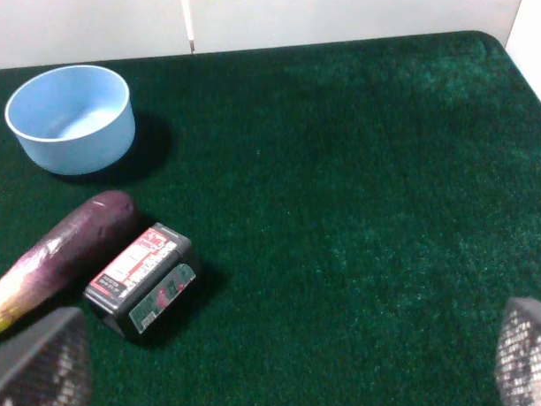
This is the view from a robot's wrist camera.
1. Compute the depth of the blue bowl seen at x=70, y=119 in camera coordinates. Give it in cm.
57.1
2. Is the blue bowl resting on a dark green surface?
Yes, it is.
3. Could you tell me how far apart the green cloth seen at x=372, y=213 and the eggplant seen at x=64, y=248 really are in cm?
26.1
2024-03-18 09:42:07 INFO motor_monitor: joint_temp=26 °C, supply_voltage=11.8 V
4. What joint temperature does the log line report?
26 °C
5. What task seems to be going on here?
Probably tabletop pick-and-place
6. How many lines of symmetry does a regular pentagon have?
Five
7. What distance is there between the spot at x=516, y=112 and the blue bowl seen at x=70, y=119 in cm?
46.9
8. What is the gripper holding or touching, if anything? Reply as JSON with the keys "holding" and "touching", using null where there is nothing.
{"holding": null, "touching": null}
